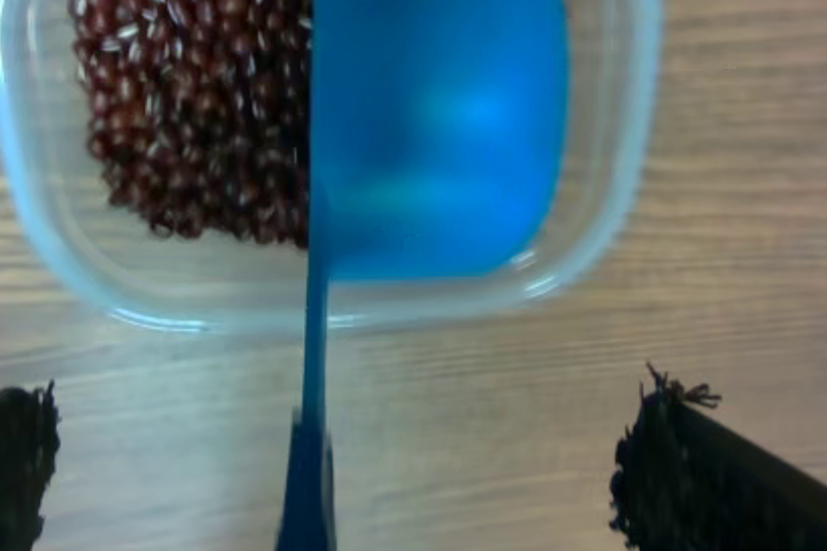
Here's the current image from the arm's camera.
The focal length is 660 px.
Robot, how far forward along the tool axis is the bowl at [206, 285] from your fingertips?
=> 143 mm
How far should the hand move laterally to line up with the bowl at [206, 285]?
=> 56 mm left
